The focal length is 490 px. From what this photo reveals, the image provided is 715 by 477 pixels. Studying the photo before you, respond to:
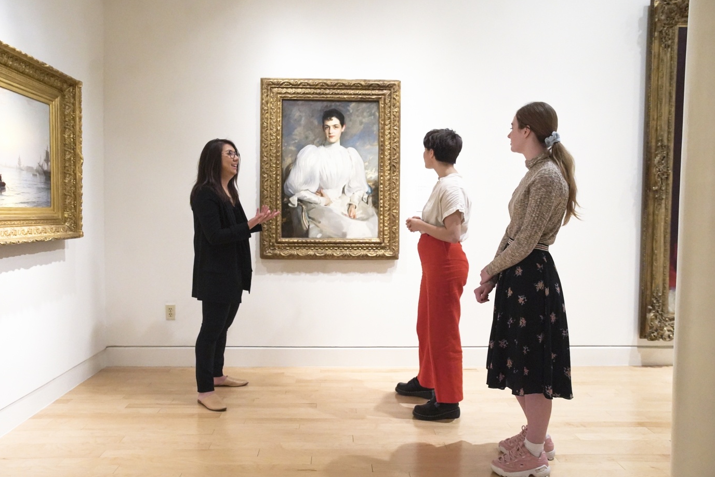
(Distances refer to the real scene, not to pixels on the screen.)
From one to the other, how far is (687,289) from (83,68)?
11.8 ft

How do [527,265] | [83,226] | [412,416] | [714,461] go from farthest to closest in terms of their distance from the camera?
[83,226], [412,416], [527,265], [714,461]

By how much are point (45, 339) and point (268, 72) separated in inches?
89.3

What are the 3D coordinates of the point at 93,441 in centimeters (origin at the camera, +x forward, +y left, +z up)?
(242, 130, -100)

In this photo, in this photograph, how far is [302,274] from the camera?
12.0ft

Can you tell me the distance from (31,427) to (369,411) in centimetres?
180

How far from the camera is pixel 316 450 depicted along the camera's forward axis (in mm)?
2346

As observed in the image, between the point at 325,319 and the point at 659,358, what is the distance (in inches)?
101

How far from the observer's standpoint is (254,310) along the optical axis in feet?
12.0

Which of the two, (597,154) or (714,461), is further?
(597,154)

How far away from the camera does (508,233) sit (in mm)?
2144

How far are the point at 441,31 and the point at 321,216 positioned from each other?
63.5 inches

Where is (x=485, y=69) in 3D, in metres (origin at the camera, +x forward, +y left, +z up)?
(3.64, -0.94, 1.24)

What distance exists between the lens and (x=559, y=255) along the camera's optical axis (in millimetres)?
3749

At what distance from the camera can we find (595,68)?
12.1 ft

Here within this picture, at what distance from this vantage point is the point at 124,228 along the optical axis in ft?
11.8

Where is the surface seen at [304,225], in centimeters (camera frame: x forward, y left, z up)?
(361, 39, 10)

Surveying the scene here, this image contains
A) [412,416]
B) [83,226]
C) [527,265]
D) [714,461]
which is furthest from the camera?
[83,226]

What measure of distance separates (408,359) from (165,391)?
170 cm

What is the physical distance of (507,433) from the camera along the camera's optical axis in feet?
8.46

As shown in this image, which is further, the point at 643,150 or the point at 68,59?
the point at 643,150

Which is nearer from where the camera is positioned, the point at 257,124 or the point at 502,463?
the point at 502,463

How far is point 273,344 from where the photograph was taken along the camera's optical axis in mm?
3672
